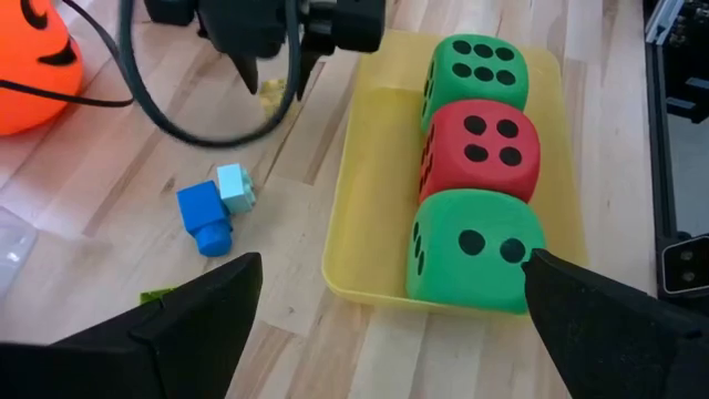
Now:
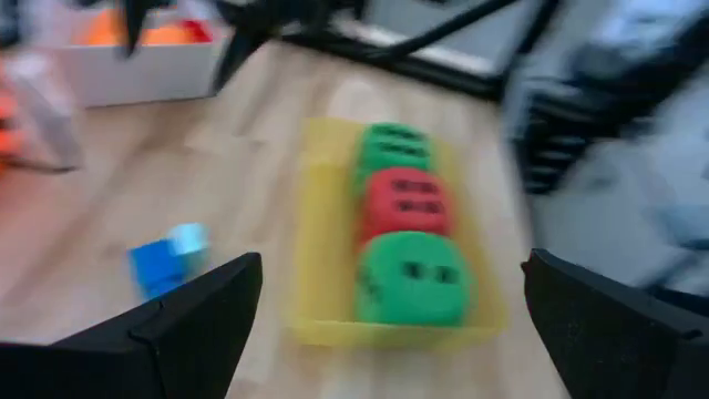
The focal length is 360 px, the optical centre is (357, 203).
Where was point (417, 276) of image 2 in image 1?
[471, 250]
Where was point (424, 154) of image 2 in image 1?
[514, 79]
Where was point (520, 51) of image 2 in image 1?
out of view
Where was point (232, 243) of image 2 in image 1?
[281, 183]
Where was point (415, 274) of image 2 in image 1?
[470, 247]
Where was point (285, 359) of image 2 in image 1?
[326, 312]
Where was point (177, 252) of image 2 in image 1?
[222, 195]
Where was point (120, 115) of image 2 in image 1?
[176, 36]
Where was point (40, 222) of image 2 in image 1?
[108, 156]
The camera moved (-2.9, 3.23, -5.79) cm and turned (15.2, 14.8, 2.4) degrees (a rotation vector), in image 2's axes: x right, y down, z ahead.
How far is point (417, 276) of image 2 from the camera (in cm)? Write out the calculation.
Match in image 1: (471, 250)
Lens distortion: small
With the camera's turn undone = (471, 250) rotated by (-15.2, -14.8, -2.4) degrees = (382, 345)
Parallax in y = 345 - 276 = 69 px
Pixels from centre = 345 - 203 = 142 px
Depth = (focal length * move down - pixels from centre * move ahead) / parallax = (360 * 3.23 - 142 * (-5.79)) / 69 = (1162.8 - (-822.18)) / 69 = 1984.98 / 69 = 28.8 cm
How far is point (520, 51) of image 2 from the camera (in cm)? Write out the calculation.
Match in image 1: out of view, so can't triangulate
Depth by eye: about 62.3 cm
